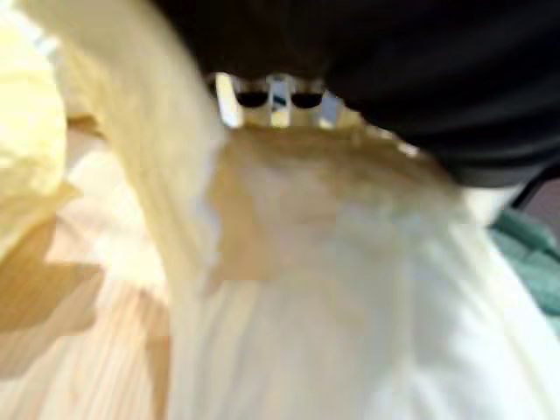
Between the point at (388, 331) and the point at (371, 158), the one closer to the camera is the point at (388, 331).
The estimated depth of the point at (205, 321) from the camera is 7.7 cm.
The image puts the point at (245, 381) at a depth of 8.6 cm.
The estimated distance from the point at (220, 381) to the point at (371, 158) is 9.0 cm.
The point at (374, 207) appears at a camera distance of 8.1 cm.
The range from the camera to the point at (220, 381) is 8.8 cm.
